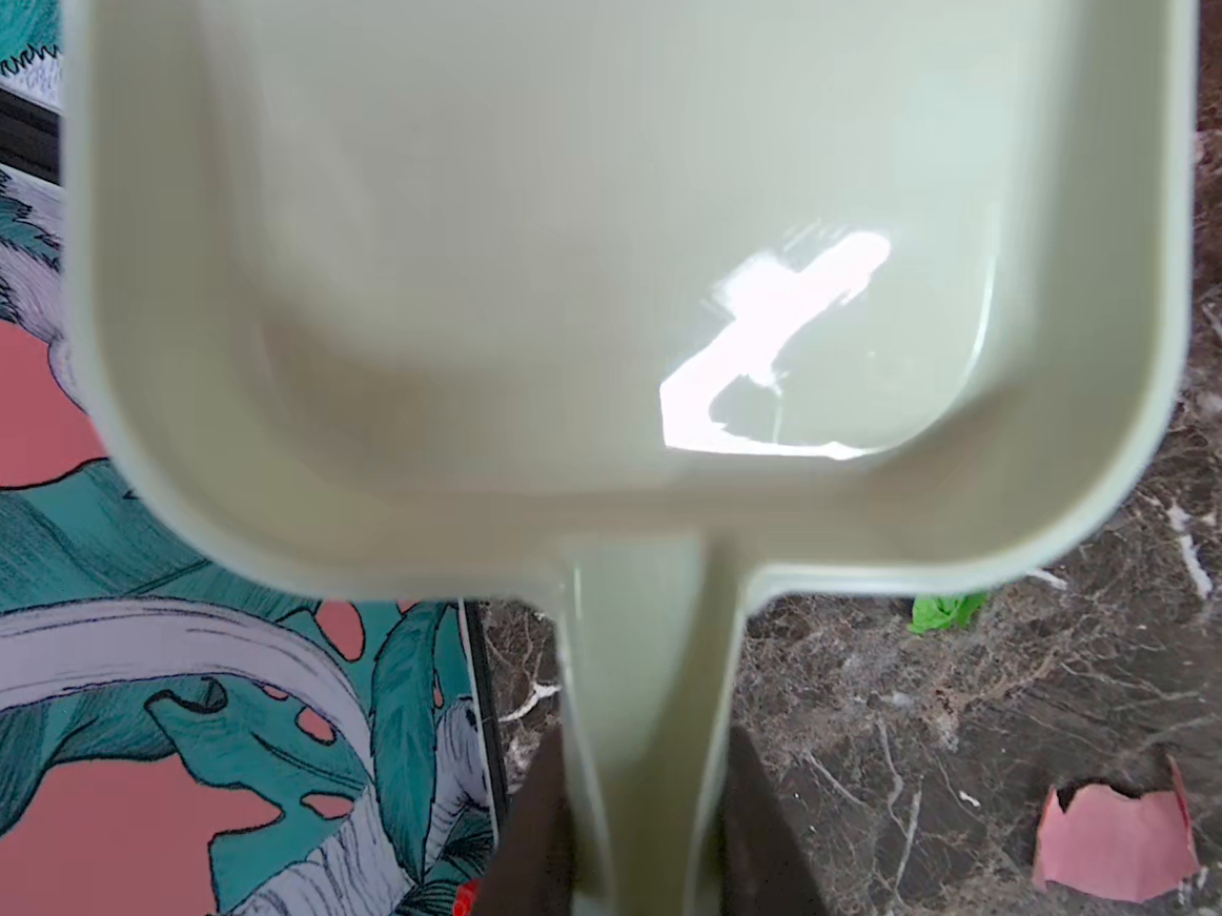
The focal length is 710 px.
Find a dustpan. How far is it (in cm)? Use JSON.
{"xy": [627, 107], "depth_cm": 8.2}
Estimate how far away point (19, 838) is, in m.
0.317
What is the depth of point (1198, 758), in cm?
31.1
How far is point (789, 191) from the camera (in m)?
0.084
